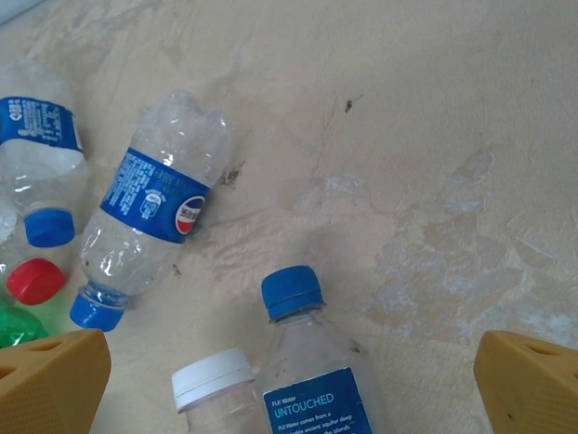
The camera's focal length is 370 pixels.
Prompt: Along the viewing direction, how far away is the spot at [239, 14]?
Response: 298 mm

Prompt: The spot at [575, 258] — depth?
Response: 180 mm

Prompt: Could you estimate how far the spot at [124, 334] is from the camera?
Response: 256 mm

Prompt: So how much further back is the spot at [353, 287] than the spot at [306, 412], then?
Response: 64 mm

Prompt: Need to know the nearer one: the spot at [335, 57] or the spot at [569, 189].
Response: the spot at [569, 189]

